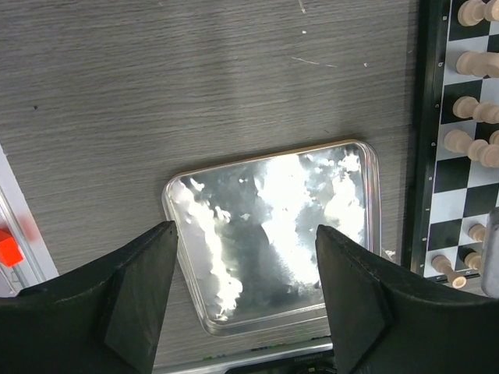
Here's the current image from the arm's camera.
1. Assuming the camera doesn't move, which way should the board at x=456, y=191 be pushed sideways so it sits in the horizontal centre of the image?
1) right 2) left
2
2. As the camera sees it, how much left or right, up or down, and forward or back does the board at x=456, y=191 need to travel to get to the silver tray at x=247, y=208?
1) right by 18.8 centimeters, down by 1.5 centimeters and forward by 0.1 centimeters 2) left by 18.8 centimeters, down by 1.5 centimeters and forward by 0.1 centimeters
2
